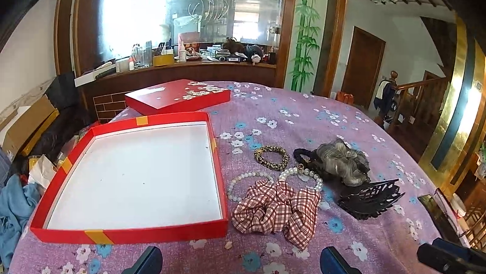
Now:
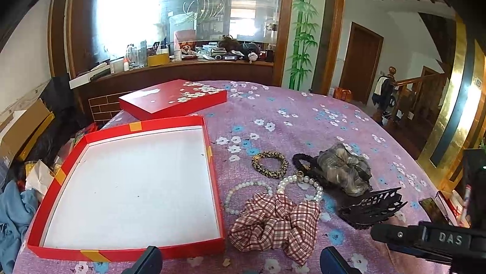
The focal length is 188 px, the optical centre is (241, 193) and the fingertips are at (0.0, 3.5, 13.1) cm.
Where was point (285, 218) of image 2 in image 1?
[285, 203]
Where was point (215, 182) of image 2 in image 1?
[219, 170]
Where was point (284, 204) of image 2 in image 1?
[285, 190]
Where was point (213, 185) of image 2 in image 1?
[216, 174]
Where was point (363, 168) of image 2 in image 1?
[361, 161]
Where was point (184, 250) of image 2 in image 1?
[187, 231]
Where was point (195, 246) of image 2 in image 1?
[198, 227]
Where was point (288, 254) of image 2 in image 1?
[288, 238]
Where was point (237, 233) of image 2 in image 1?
[240, 215]
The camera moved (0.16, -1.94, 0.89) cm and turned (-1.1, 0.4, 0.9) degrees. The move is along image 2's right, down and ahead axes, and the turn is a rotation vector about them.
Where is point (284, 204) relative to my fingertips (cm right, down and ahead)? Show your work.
Same point in image 1: (285, 190)
Lens distortion: small
With the camera's turn undone = (285, 190) rotated by (1.1, -0.4, -0.9) degrees = (284, 186)
Disparity in y = 186 - 204 = -18 px
Pixels from centre = 186 - 193 = -7 px
Depth = (focal length × move down - pixels from centre × move ahead) / disparity = (188 × (-1.94) - (-7) × 0.89) / (-18) = (-364.72 - (-6.23)) / (-18) = -358.49 / (-18) = 19.9 cm
Right of the camera ≈ 4.7 cm
Down from the camera ≈ 1.1 cm
Offset = (right, down, depth) - fingertips = (4.7, 1.1, 19.9) - (0.0, 3.5, 13.1) = (4.7, -2.4, 6.8) cm
Would closing now pinch that exact spot? no
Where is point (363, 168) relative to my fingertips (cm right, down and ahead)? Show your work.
Same point in image 1: (361, 161)
Lens distortion: too large to triangulate
Estimated depth ≈ 23.9 cm
Right of the camera ≈ 18.4 cm
Down from the camera ≈ -3.9 cm
Offset = (right, down, depth) - fingertips = (18.4, -3.9, 23.9) - (0.0, 3.5, 13.1) = (18.4, -7.4, 10.8) cm
Would closing now pinch that exact spot? no
